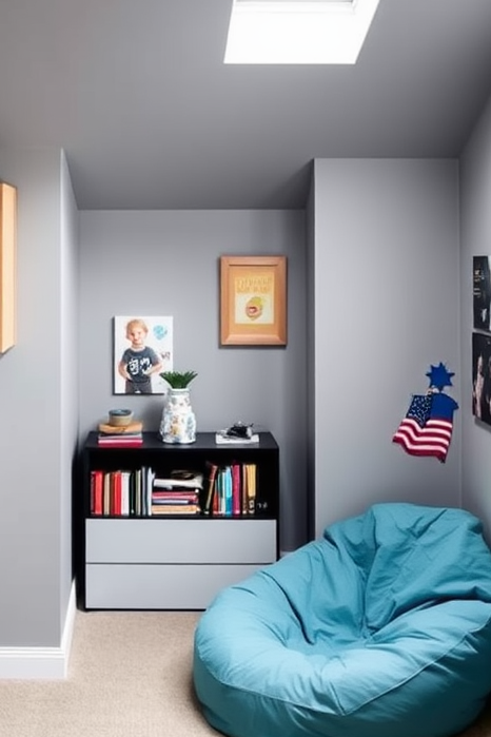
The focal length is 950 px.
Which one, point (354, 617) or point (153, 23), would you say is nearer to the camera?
point (153, 23)

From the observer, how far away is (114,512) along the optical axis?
161 inches

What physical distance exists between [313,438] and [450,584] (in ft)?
2.67

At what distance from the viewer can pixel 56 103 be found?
3245mm

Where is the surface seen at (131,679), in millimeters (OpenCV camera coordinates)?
(-415, 1084, 3571)

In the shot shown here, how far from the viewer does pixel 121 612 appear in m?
4.16

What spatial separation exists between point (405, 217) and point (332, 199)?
0.30m

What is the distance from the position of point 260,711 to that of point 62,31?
85.7 inches

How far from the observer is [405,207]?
152 inches

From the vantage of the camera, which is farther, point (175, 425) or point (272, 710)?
point (175, 425)

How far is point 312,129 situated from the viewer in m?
3.60

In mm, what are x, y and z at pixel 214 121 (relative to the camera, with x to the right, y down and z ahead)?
(-113, -923, 3495)

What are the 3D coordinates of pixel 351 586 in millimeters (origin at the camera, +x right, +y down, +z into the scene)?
(379, 784, 3749)

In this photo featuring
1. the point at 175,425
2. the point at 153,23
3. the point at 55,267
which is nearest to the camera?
the point at 153,23

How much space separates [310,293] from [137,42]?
157 cm

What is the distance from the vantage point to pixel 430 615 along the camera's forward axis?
3304 millimetres

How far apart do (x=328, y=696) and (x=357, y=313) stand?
1.48 metres

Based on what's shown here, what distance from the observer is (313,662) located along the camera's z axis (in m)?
3.16

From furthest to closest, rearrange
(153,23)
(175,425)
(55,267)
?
(175,425) > (55,267) > (153,23)

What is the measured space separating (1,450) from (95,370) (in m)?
0.94

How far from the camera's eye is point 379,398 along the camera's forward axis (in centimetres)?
396

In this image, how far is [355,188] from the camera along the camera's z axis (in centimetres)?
385

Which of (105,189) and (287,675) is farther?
(105,189)
